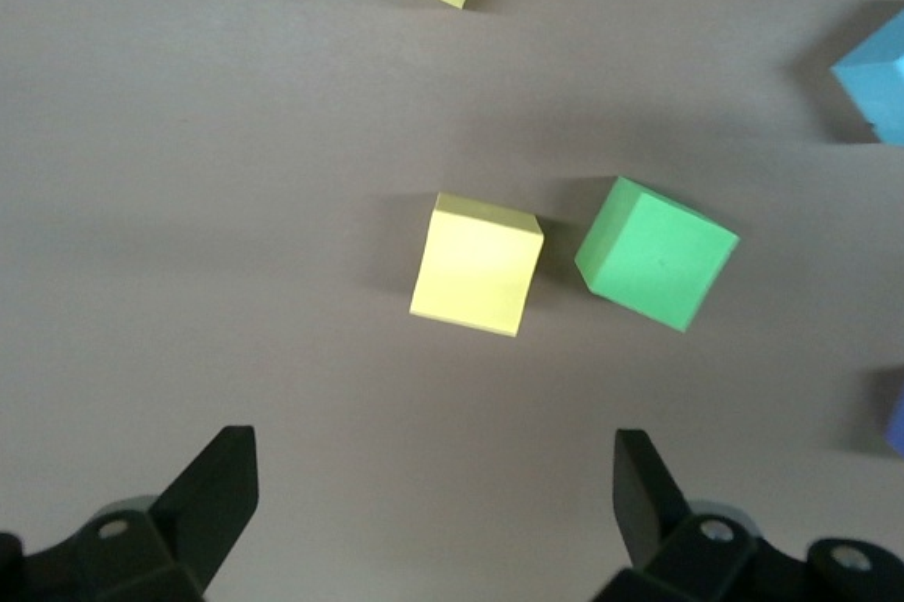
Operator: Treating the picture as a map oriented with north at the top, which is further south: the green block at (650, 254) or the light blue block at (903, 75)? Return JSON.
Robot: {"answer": "the green block"}
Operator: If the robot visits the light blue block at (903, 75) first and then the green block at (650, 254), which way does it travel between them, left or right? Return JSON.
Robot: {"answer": "left"}
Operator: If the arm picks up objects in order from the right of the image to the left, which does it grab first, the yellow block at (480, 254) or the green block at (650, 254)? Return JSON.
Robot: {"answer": "the green block"}
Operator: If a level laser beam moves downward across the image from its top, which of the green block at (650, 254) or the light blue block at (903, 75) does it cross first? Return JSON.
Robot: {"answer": "the light blue block"}
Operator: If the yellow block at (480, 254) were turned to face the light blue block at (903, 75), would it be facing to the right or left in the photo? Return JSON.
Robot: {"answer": "right"}
